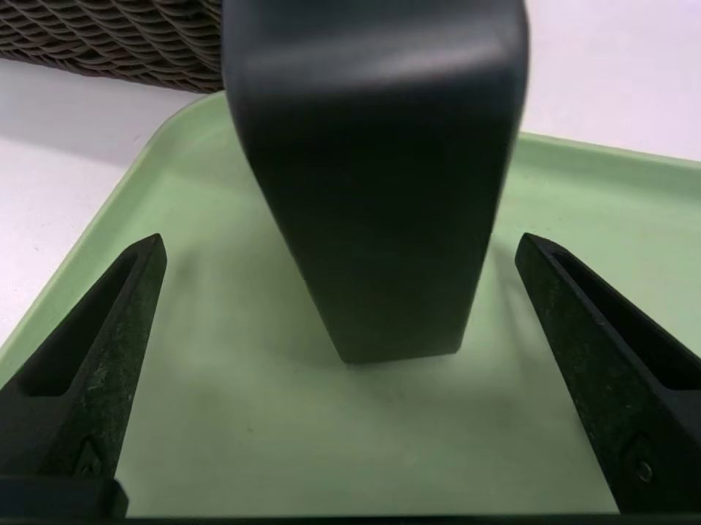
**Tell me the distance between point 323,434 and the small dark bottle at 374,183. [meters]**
Approximately 0.091 meters.

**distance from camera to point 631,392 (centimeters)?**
Approximately 8.3 centimeters.

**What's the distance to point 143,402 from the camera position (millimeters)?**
Approximately 140 millimeters.

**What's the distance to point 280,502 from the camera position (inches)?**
Approximately 4.9 inches.

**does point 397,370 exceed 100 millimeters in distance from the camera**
Yes.

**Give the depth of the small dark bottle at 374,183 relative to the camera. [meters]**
Approximately 0.065 meters.

